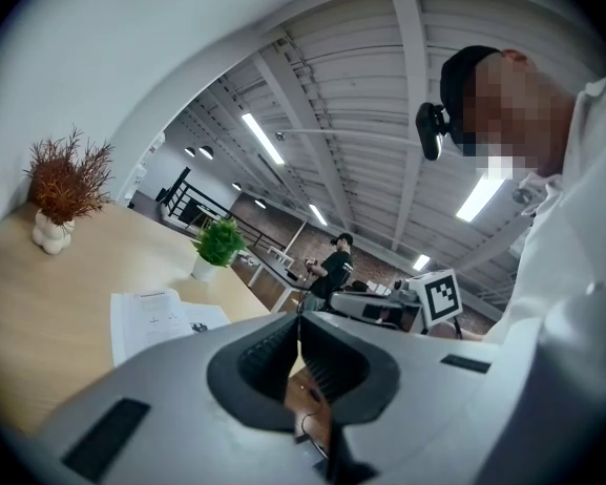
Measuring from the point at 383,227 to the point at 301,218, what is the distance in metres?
2.327

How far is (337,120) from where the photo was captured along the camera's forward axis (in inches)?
74.93

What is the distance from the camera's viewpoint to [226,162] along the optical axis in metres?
4.605

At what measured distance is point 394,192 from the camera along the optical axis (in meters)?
2.612

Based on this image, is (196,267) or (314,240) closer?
(196,267)

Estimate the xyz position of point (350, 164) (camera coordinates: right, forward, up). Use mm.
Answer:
(876, 2664, 1437)

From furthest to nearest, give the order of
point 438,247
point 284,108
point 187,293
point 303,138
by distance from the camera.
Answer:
point 438,247 > point 303,138 > point 284,108 > point 187,293

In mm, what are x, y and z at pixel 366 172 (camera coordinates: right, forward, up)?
(1152, 2622, 1264)

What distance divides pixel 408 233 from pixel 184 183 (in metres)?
5.432

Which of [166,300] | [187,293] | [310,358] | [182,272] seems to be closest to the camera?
[310,358]

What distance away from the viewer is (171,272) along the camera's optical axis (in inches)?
19.31

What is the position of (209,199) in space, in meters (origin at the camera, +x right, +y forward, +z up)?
(-2.217, 3.359, 0.993)

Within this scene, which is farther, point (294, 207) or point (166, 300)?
point (294, 207)

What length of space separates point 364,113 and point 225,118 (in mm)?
3586

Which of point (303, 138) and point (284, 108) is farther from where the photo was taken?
point (303, 138)

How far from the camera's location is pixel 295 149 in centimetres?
311.0

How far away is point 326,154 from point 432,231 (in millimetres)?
2685

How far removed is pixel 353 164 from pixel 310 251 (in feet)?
8.797

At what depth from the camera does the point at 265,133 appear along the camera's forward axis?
7.475 feet

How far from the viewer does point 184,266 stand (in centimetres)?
59.1

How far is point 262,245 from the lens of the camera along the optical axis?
453.2 cm

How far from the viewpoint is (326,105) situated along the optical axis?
5.769ft

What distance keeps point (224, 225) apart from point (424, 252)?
4.545 m
